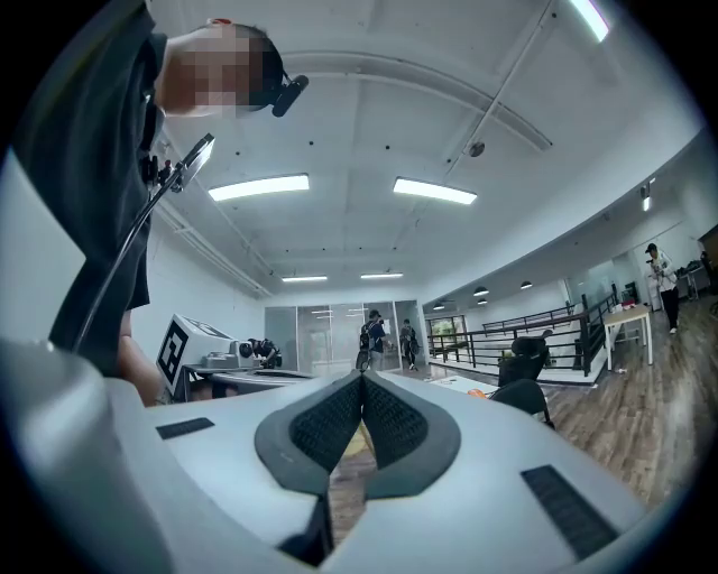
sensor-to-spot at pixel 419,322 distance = 5.7m
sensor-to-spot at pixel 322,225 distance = 3.7m
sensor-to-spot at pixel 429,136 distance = 1.8m
